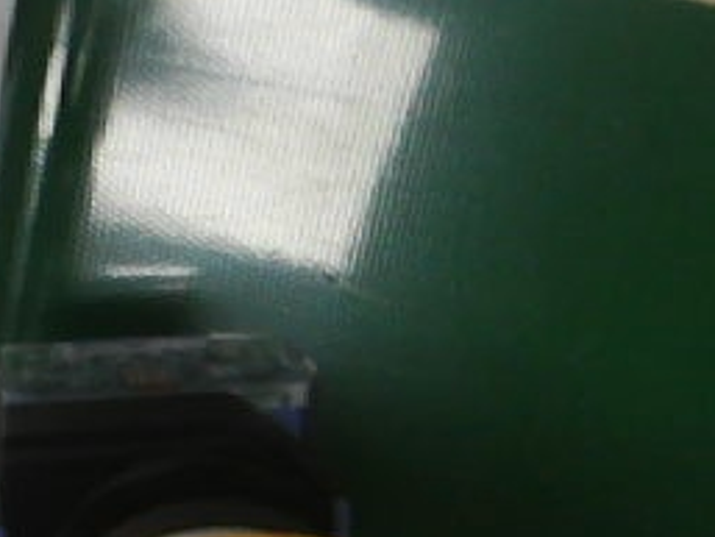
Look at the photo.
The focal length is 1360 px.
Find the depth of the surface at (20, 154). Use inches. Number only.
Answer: 7.3
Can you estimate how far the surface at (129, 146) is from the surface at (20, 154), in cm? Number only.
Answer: 1.5
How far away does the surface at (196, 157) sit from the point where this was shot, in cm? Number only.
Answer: 18.8
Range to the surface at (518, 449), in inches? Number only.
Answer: 8.1
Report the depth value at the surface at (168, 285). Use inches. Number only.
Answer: 7.4
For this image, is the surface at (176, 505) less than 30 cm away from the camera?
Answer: Yes.
